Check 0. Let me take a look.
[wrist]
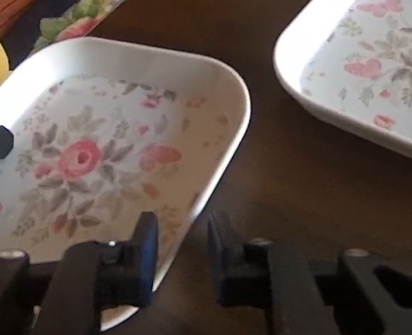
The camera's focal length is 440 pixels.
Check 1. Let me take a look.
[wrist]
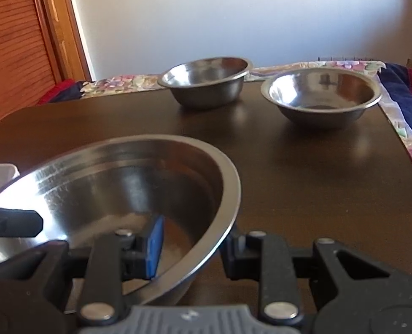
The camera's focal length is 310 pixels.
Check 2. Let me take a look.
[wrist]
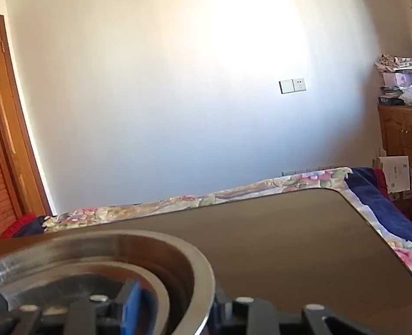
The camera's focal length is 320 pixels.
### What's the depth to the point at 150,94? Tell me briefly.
Estimated at 2.128 m.

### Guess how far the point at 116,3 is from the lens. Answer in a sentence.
The point at 116,3 sits about 2.016 m away.

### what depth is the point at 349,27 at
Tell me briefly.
Roughly 1.895 m from the viewpoint.

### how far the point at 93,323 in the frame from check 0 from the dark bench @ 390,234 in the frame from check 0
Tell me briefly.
Straight line: 0.134 m.

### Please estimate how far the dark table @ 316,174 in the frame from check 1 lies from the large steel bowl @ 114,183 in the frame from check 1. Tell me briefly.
Estimated: 0.162 m.

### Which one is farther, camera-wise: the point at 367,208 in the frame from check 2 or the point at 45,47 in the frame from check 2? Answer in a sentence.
The point at 45,47 in the frame from check 2 sits farther back.

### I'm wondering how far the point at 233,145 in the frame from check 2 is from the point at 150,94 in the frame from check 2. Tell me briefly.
Around 0.653 m.

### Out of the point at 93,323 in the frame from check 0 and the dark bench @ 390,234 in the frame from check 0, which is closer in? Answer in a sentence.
Pretty sure it's the point at 93,323 in the frame from check 0.

